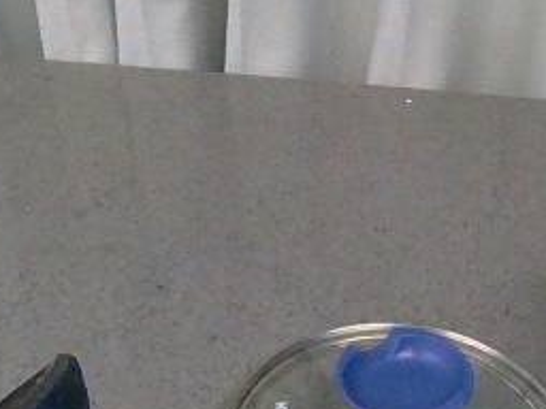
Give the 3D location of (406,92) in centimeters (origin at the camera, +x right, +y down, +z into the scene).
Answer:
(11.8, -9.9, 74.5)

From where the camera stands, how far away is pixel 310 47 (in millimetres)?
756

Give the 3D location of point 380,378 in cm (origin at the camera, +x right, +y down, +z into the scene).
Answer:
(4.9, 7.8, 37.8)

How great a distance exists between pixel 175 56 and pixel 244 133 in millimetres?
128

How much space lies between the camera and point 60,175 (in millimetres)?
640

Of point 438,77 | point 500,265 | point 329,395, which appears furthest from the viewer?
point 438,77

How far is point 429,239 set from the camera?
551 millimetres

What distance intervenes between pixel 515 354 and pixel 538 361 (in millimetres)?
13

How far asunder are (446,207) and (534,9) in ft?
0.755

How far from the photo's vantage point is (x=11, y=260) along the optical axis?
0.548 m

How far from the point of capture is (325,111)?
72.0 centimetres

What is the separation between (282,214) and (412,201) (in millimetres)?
92

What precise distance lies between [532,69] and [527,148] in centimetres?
11.2

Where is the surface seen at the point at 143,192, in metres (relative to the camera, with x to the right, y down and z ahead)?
(-0.090, -0.008, 0.615)

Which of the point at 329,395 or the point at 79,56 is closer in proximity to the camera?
the point at 329,395

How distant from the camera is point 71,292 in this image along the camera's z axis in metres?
0.517

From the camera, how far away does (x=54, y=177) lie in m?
0.638

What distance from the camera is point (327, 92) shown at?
0.750 meters

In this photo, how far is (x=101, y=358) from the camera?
1.525 feet

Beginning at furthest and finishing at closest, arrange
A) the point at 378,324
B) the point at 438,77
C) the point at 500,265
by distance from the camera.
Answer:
1. the point at 438,77
2. the point at 500,265
3. the point at 378,324

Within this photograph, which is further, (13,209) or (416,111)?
(416,111)

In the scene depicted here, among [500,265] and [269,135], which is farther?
[269,135]

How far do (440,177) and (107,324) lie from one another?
26.6 centimetres
